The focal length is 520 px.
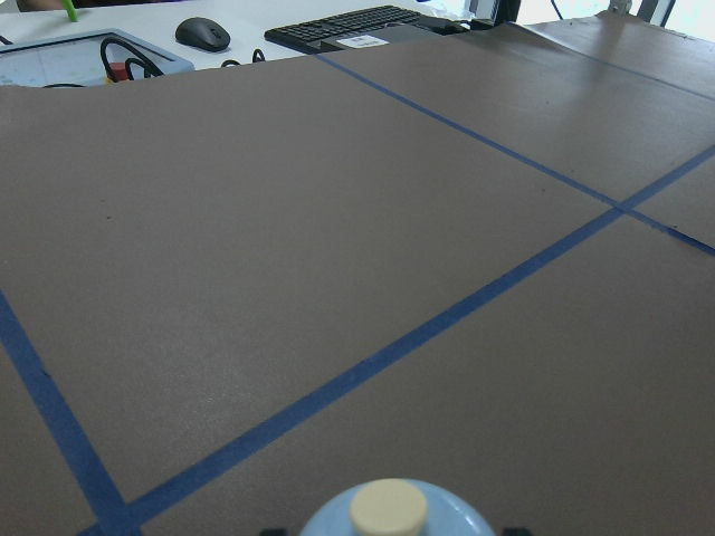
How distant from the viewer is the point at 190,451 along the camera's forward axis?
0.208m

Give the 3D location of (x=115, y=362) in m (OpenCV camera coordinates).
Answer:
(-0.111, 0.042, 0.237)

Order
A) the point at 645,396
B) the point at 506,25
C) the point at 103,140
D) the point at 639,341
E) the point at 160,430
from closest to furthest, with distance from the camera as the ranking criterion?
the point at 160,430 < the point at 645,396 < the point at 639,341 < the point at 103,140 < the point at 506,25

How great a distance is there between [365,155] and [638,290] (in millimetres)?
227

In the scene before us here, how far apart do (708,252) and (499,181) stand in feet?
0.518

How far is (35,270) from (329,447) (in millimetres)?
188

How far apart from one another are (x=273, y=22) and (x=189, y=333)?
3.064 ft

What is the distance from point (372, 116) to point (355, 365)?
0.312 m

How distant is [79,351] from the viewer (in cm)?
24.0

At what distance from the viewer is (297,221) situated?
344 millimetres

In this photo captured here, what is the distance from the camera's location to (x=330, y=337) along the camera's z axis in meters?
0.265

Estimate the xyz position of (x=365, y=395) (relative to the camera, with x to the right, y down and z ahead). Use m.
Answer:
(0.004, 0.058, 0.239)

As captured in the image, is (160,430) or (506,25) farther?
(506,25)

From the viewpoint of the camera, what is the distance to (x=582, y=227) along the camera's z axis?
0.380 meters

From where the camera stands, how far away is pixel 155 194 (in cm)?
34.8

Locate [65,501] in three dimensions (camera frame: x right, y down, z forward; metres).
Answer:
(-0.106, 0.084, 0.186)

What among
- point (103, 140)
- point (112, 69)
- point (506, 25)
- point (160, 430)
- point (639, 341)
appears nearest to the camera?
point (160, 430)

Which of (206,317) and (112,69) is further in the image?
(112,69)

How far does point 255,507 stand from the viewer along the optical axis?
19.3 cm

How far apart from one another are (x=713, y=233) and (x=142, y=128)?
45.6 cm

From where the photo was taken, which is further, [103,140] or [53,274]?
[103,140]

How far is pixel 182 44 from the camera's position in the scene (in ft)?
2.864

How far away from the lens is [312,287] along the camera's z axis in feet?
0.964
